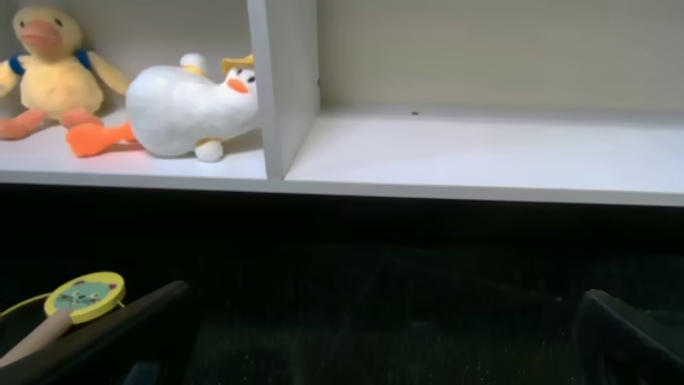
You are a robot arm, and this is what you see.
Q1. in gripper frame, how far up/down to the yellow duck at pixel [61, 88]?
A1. 3.5 centimetres down.

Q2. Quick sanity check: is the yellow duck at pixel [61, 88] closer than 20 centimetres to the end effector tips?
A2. Nope.

